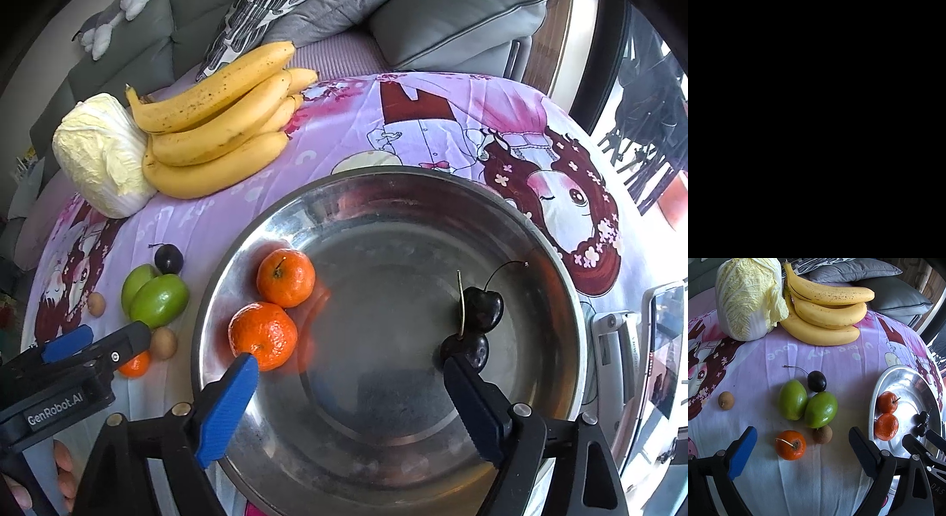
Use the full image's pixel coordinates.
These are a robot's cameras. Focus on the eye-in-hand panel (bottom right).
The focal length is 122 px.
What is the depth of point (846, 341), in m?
0.209
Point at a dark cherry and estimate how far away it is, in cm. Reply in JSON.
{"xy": [817, 381], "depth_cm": 15.9}
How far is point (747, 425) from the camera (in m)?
0.153
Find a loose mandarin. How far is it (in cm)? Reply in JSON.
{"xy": [790, 445], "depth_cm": 12.0}
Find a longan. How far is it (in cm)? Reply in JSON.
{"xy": [822, 434], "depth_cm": 13.9}
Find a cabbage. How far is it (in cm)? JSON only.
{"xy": [749, 297], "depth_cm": 10.6}
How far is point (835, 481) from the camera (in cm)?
12.9
